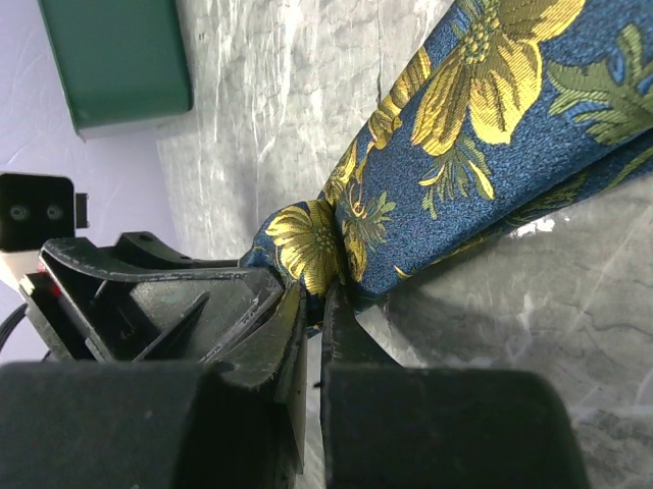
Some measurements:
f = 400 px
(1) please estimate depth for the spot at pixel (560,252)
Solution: 8.2 cm
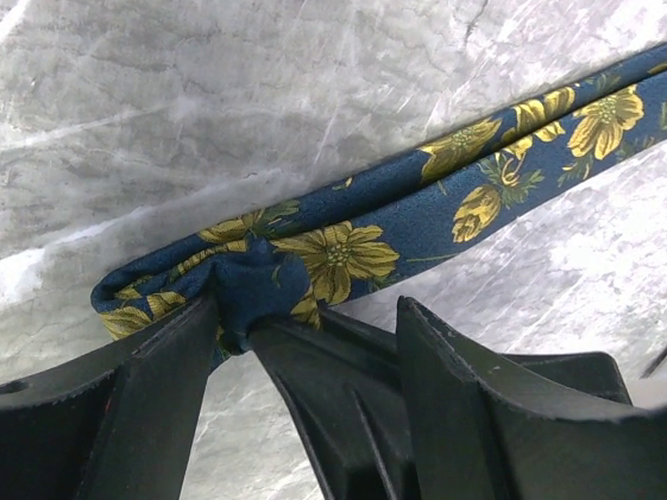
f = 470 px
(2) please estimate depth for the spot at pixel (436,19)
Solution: 14.9 cm
